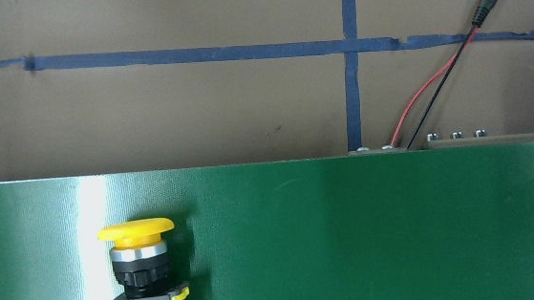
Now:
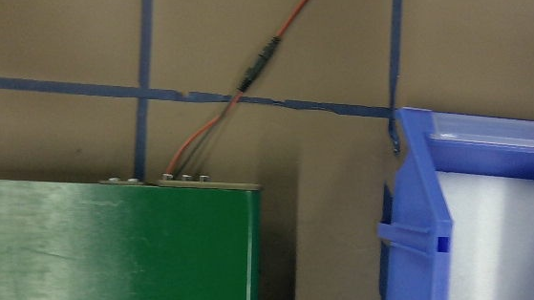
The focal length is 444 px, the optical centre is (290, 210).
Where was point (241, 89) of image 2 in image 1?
[477, 22]
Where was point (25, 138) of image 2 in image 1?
[214, 119]
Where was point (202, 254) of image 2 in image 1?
[490, 236]
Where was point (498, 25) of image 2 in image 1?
out of view
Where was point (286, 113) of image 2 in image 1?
[533, 47]
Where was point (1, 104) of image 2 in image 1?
[182, 82]
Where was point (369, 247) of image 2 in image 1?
out of view
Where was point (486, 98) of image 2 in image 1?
out of view
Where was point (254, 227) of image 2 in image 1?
out of view
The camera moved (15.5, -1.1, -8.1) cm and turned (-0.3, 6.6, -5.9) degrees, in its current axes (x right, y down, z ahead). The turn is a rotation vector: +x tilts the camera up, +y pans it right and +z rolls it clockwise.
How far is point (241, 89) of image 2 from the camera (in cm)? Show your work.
Same point in image 1: (477, 22)
Lens distortion: small
Corrected for the turn = (477, 22) rotated by (0.3, -6.6, 5.9) degrees = (437, 44)
Disparity in x = 437 - 241 = 196 px
Pixels from centre = 437 - 290 = 147 px
Depth = (focal length · move right - pixels from centre · move ahead) / disparity = (444 · 15.5 - 147 · (-8.1)) / 196 = (6882 - (-1190.7)) / 196 = 8072.7 / 196 = 41.2 cm
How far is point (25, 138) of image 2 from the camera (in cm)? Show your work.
Same point in image 1: (214, 119)
Lens distortion: small
Corrected for the turn = (214, 119) rotated by (0.3, -6.6, 5.9) degrees = (170, 104)
Disparity in x = 170 - 25 = 145 px
Pixels from centre = 170 - 290 = -120 px
Depth = (focal length · move right - pixels from centre · move ahead) / disparity = (444 · 15.5 - (-120) · (-8.1)) / 145 = (6882 - 972) / 145 = 5910 / 145 = 40.8 cm
